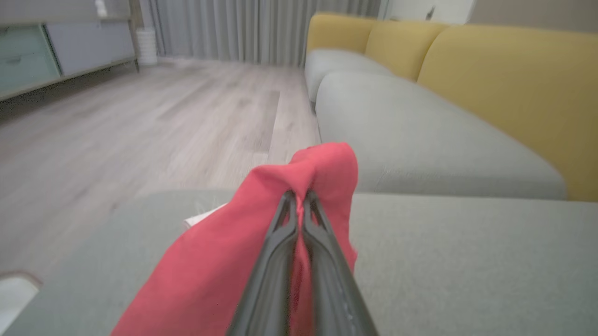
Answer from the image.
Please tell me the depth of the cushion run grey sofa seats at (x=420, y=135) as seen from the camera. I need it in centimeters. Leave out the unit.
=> 61.1
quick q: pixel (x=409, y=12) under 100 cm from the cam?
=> No.
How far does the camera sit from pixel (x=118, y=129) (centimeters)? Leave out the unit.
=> 124.0
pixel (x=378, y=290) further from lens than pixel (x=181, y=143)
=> No.
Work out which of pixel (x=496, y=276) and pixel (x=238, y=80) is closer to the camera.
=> pixel (x=496, y=276)
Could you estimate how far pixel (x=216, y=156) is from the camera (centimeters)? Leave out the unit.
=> 110.7
